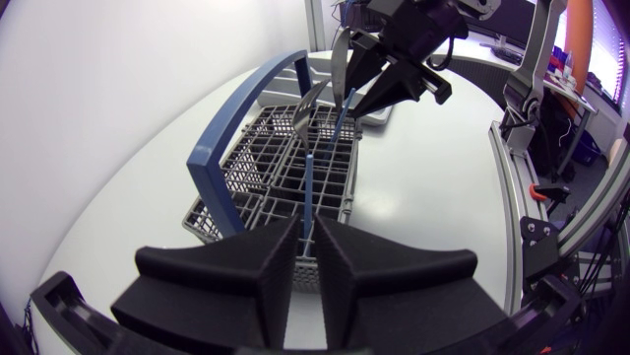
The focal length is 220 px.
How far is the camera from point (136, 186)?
0.416 m

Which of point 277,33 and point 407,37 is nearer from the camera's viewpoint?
point 407,37

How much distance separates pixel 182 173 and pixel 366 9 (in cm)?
133.7

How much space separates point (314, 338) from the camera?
0.631 feet

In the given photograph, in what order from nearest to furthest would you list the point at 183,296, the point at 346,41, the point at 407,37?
1. the point at 183,296
2. the point at 407,37
3. the point at 346,41

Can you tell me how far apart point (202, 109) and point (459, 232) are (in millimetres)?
727

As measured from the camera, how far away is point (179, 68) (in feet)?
2.012

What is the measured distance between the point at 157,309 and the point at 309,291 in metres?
0.236

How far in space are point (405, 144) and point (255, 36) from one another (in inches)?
32.72

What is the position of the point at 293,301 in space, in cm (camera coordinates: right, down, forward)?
(-1.4, 16.8, 23.0)

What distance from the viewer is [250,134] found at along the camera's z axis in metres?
0.289

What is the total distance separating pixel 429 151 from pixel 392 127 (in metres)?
0.102

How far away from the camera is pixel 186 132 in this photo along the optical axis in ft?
1.823

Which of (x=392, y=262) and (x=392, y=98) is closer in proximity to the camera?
(x=392, y=262)

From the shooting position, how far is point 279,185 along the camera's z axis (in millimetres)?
213

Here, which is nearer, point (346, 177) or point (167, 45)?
point (346, 177)

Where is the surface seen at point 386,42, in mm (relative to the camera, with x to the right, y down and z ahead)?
(93, -136, 221)

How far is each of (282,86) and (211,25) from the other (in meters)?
0.413

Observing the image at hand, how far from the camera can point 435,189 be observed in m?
0.321

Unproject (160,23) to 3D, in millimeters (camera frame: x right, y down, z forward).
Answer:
(-448, -426, 485)

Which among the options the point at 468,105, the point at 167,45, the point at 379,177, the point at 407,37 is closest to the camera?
the point at 407,37

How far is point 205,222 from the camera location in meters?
0.188

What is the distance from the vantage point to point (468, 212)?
277 mm
